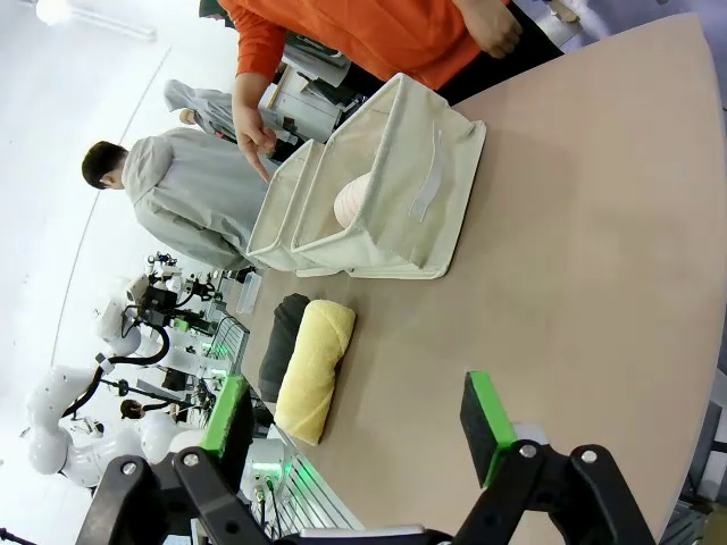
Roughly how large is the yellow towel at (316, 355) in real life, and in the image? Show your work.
Real size ≈ 21.2 cm
Edge pixels: (293, 436), (333, 302)
Size in pixels = √((333 - 293)² + (436 - 302)²) = 140 px
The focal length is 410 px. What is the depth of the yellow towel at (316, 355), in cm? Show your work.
Depth = focal length × real size / size in pixels = 410 × 21.2 / 140 = 62.1 cm
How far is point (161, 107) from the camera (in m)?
4.565
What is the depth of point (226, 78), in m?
4.749
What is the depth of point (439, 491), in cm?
36.7
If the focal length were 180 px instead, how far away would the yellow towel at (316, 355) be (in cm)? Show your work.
Depth = focal length × real size / size in pixels = 180 × 21.2 / 140 = 27.3 cm
